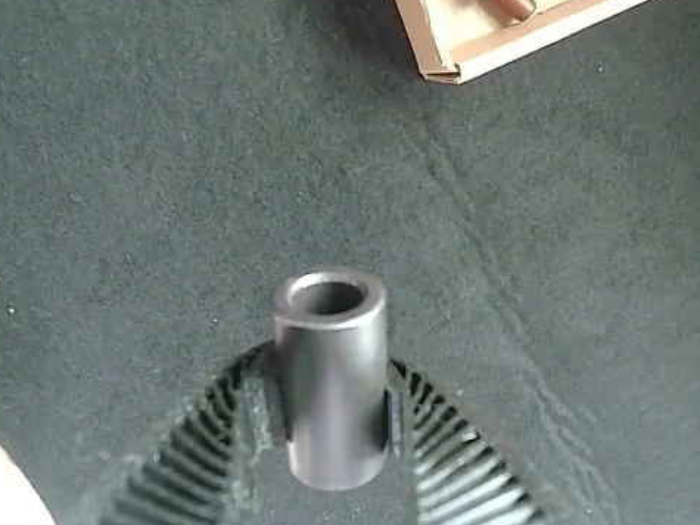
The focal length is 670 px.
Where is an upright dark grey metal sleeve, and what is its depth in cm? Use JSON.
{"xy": [330, 348], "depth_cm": 11.2}
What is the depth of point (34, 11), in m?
0.24
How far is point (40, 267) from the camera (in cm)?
26.1
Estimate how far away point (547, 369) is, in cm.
33.9
